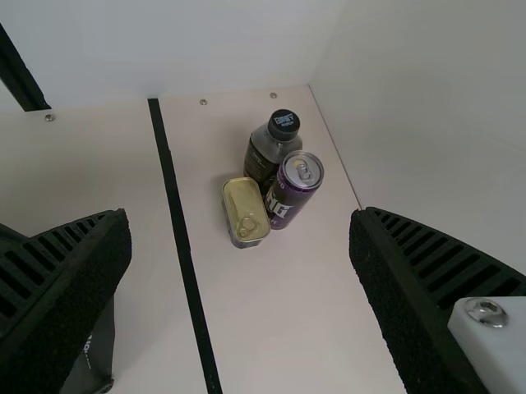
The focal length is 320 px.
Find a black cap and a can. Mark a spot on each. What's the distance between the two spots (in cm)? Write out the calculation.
Black cap: pixel (283, 123), depth ≈ 41.0 cm
Can: pixel (300, 172), depth ≈ 40.1 cm
Gap in the image plane ≈ 6.6 cm
Depth gap = 41.0 - 40.1 = 0.9 cm
Straight-line distance = sqrt(gap in the image plane^2 + depth gap^2) = sqrt(6.6^2 + 0.9^2) = 6.7 cm
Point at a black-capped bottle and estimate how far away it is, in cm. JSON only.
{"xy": [274, 139], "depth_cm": 42.1}
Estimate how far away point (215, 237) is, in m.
0.499
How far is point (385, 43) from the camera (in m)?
0.453
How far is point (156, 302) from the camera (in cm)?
44.4
